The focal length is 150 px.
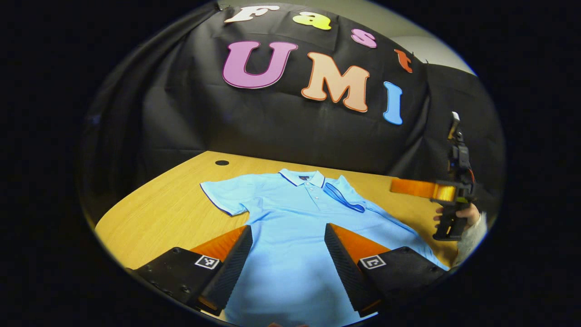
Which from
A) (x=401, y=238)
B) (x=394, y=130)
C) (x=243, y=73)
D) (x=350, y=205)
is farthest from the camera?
(x=394, y=130)

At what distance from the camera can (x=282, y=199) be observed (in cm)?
34.3

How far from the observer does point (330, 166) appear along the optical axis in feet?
2.224

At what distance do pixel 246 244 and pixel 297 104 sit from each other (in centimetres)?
58.2

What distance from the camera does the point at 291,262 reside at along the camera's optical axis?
16.3cm

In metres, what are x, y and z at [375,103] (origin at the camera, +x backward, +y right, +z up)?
(-0.560, 0.418, 0.355)

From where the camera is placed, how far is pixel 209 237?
0.586ft

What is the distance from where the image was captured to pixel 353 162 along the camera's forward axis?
67.8 centimetres

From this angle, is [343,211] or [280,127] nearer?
[343,211]

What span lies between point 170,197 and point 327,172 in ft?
1.885

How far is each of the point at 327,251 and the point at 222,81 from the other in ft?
2.388

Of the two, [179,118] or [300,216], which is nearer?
[300,216]

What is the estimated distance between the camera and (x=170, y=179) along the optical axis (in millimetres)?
302

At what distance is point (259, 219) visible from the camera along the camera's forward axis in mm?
250

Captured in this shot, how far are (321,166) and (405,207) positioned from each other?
431mm

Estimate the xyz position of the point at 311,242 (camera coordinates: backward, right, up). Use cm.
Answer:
(-21.0, 3.4, -14.2)

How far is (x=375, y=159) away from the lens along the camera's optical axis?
0.678 metres

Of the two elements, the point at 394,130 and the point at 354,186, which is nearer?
the point at 354,186

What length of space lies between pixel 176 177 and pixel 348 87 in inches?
30.26

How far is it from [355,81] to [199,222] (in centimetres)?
79.3

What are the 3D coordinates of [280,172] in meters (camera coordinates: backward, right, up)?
(-0.502, -0.034, -0.021)

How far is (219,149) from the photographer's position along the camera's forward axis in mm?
601

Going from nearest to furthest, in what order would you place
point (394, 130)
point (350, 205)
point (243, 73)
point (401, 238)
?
point (401, 238) → point (350, 205) → point (243, 73) → point (394, 130)
